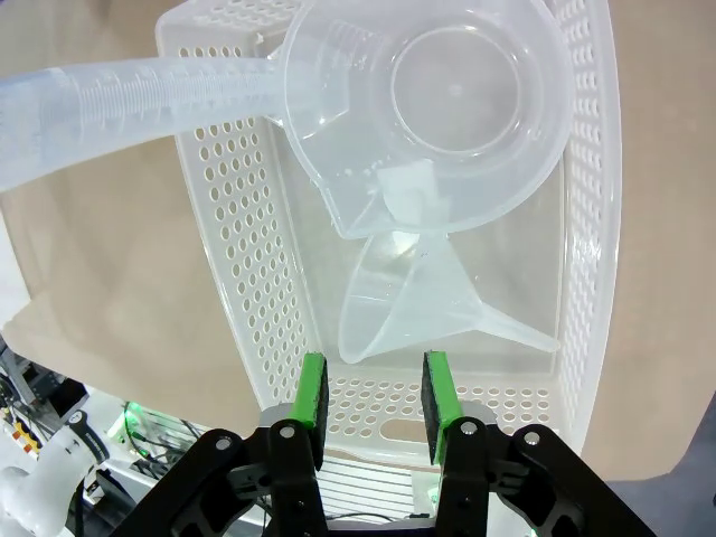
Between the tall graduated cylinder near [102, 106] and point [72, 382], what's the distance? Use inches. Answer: Around 94.3 in
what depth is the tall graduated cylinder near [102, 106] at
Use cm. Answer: Around 11.0 cm
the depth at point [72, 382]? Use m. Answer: Around 1.822 m
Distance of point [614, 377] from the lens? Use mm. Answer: Around 256 mm
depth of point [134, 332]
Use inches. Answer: Around 16.4 in
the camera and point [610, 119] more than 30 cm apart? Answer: No
